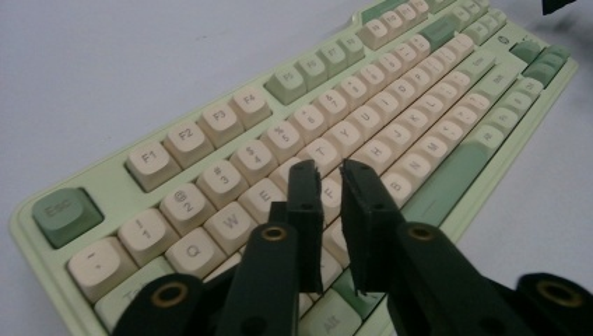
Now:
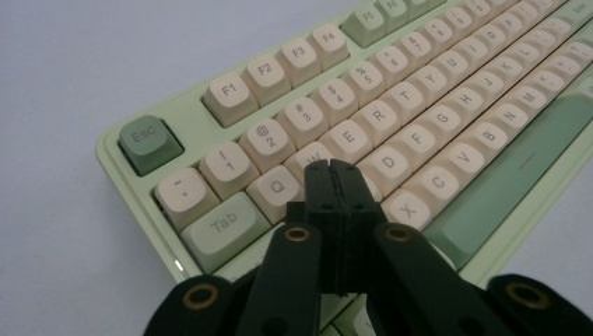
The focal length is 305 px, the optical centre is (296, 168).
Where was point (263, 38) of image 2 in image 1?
[199, 91]
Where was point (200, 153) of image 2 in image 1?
[120, 221]
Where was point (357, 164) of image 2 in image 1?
hidden
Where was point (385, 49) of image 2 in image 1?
[303, 108]
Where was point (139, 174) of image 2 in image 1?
[54, 246]
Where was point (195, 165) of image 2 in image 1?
[113, 234]
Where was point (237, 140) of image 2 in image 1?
[157, 206]
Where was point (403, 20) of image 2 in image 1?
[323, 77]
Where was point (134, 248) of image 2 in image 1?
[54, 319]
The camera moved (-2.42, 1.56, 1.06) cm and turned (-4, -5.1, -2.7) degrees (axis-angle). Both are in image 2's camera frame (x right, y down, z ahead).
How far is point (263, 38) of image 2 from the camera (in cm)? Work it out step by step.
Match in image 1: (199, 91)
Lens distortion: small
With the camera's turn undone = (199, 91) rotated by (4, 5.1, 2.7) degrees = (231, 66)
Parallax in x = 231 - 263 = -32 px
Pixels from centre = 231 - 296 = -65 px
Depth = (focal length × move right - pixels from centre × move ahead) / parallax = (305 × (-2.42) - (-65) × 1.06) / (-32) = (-738.1 - (-68.9)) / (-32) = -669.2 / (-32) = 20.9 cm
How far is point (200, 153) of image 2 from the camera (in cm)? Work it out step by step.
Match in image 1: (120, 221)
Lens distortion: small
With the camera's turn undone = (120, 221) rotated by (4, 5.1, 2.7) degrees = (154, 190)
Parallax in x = 154 - 200 = -46 px
Pixels from centre = 154 - 296 = -142 px
Depth = (focal length × move right - pixels from centre × move ahead) / parallax = (305 × (-2.42) - (-142) × 1.06) / (-46) = (-738.1 - (-150.52)) / (-46) = -587.58 / (-46) = 12.8 cm
